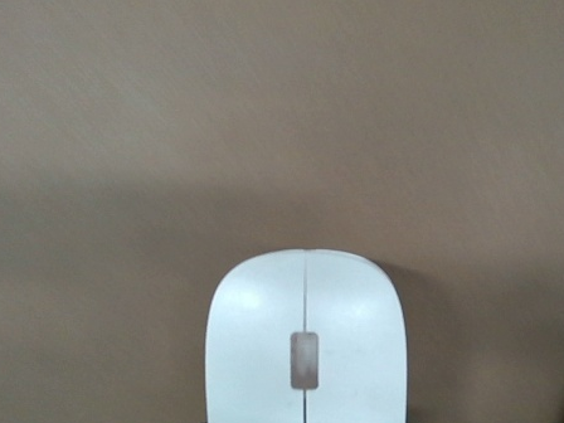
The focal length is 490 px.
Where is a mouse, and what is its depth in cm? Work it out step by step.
Location: (306, 335)
Opposite edges: (207, 415), (404, 415)
Size in the image = 404 − 207 = 197 px
Real size ≈ 5.4 cm
Depth = focal length × real size ÷ size in the image = 490 × 5.4 ÷ 197 = 13.4 cm
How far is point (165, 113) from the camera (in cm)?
15.2
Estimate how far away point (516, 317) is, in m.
0.158
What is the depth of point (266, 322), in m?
0.130
